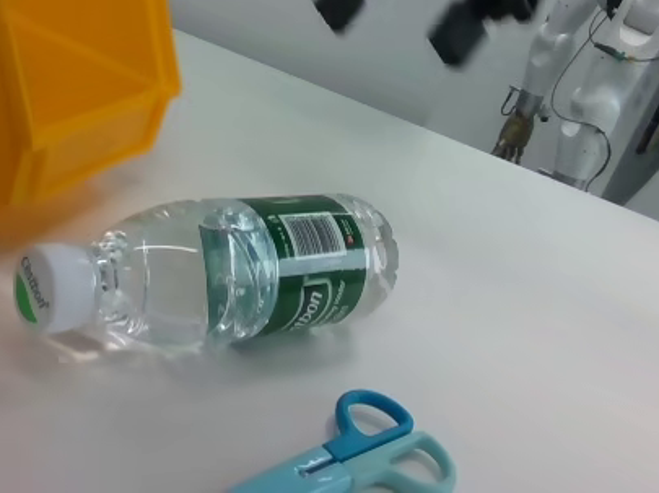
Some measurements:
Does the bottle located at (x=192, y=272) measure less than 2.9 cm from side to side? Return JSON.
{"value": false}

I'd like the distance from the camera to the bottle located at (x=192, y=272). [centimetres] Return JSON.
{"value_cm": 38.3}

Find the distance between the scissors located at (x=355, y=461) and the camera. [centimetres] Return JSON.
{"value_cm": 36.4}

